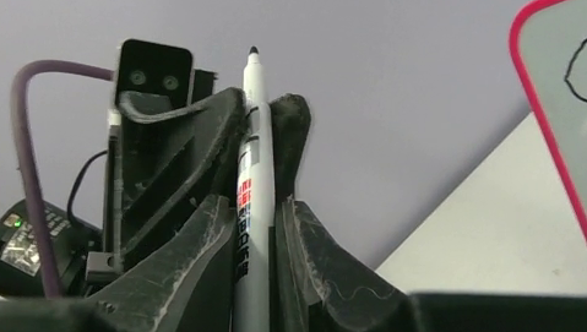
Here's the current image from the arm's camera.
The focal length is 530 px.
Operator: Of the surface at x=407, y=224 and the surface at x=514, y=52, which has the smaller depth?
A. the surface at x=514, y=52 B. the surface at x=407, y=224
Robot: A. the surface at x=514, y=52
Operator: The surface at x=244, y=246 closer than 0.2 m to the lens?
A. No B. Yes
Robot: B. Yes
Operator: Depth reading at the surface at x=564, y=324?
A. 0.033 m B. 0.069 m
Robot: A. 0.033 m
